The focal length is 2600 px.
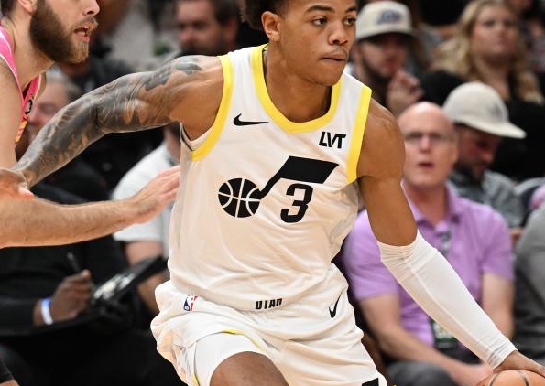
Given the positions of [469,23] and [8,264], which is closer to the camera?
[8,264]

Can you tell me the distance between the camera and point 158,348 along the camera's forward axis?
9433 mm

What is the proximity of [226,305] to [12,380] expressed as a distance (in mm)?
1144

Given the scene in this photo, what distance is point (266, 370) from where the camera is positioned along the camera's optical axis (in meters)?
8.51

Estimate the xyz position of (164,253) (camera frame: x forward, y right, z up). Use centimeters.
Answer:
(1398, -58, -33)

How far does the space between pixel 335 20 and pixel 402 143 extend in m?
0.59

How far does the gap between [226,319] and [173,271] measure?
482 millimetres

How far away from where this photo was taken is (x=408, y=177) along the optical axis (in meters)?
13.8

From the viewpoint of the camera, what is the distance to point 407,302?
1336 centimetres

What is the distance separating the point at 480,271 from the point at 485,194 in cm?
164

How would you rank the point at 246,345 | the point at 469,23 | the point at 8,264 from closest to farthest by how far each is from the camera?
the point at 246,345, the point at 8,264, the point at 469,23

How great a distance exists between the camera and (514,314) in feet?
46.2

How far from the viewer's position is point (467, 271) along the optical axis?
13628mm

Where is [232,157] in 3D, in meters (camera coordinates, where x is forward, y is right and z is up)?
(8.94, -0.14, 0.12)

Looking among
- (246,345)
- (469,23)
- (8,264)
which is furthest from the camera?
(469,23)

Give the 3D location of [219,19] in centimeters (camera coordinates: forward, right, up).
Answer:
(1627, -33, 109)

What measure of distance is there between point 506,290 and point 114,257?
206cm

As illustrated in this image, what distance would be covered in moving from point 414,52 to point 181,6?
2.11 meters

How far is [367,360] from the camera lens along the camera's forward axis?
9270 millimetres

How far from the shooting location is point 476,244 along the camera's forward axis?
13738 millimetres

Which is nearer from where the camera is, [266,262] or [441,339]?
[266,262]

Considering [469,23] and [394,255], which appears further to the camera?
[469,23]

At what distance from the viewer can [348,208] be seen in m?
9.30
